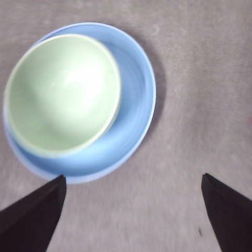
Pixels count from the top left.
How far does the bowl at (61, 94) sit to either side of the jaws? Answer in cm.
About 9.9 centimeters to the left, I think.

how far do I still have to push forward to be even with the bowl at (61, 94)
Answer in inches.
Around 8.3 inches forward.

